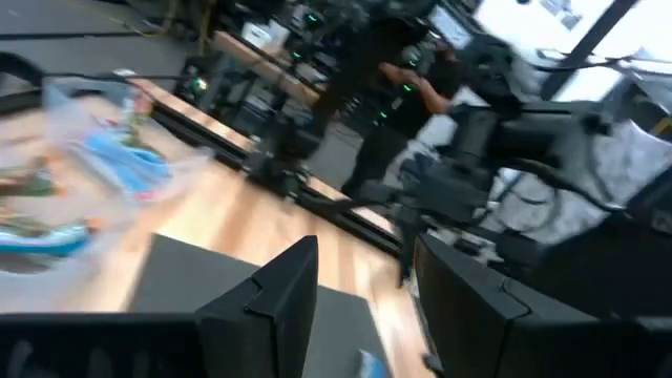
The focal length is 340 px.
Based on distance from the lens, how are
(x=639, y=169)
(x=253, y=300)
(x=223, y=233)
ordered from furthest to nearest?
(x=639, y=169) → (x=223, y=233) → (x=253, y=300)

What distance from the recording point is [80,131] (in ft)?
1.49

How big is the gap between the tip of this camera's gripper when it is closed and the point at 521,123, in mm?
286

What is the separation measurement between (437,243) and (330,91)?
57.0 centimetres

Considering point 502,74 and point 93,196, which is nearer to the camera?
point 502,74

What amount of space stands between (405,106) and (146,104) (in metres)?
1.87

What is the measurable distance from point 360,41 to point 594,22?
428 millimetres

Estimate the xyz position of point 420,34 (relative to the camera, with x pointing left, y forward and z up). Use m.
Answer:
(-0.131, 0.538, 0.252)

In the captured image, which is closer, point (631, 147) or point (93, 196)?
point (93, 196)

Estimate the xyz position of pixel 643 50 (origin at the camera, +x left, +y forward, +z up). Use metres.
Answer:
(-3.025, 3.345, 1.404)

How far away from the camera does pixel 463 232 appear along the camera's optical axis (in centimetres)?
34.3

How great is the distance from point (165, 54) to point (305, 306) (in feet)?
13.21

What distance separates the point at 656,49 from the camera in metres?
3.31

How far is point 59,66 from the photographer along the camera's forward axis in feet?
7.06

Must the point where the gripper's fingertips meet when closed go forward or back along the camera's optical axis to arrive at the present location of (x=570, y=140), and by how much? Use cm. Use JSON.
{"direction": "forward", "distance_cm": 18.5}

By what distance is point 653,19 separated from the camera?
3.27m

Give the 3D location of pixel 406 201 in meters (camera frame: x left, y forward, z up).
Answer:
(-0.073, 0.363, -0.009)

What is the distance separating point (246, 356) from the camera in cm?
4.6

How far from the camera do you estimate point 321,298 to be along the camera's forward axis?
0.53 metres

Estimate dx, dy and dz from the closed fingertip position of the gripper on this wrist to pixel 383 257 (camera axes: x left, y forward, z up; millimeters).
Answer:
(-93, 661, -129)

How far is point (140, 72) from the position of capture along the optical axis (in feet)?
8.97

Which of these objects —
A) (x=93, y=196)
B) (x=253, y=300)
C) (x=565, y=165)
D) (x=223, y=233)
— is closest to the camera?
(x=253, y=300)

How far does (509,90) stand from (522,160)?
0.232 feet

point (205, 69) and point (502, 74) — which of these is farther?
point (205, 69)

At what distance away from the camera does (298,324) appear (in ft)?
0.25

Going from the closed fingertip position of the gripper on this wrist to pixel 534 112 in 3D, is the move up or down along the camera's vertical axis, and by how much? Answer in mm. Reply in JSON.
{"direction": "up", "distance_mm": 97}

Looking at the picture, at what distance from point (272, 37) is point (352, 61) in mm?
1772
